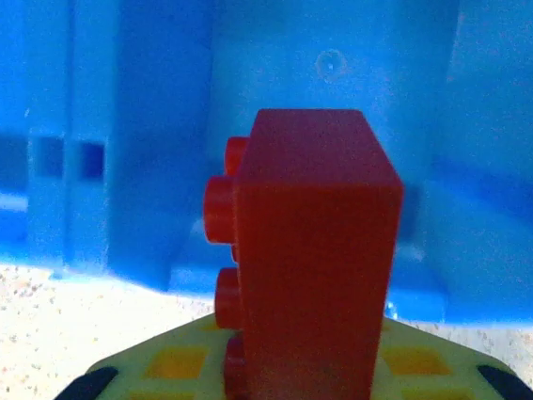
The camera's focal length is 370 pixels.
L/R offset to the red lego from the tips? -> 0.1 centimeters right, more or less.
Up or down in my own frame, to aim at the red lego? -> Shift up.
